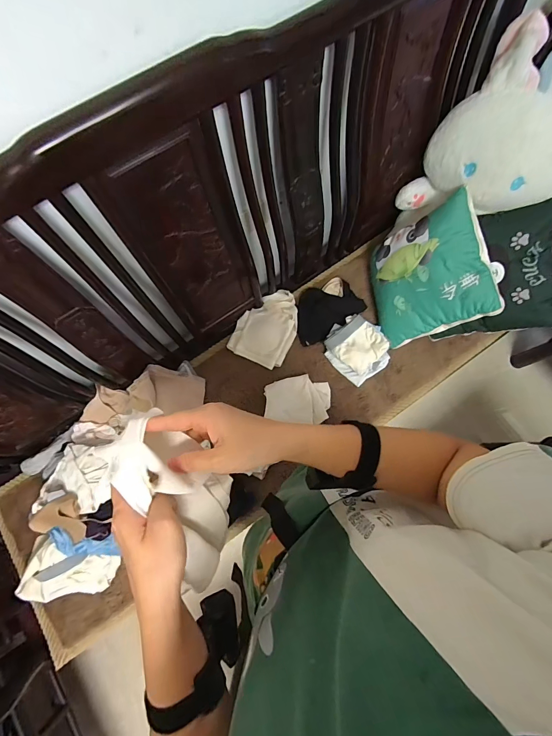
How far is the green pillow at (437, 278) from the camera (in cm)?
93.3
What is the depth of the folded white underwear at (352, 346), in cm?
100.1
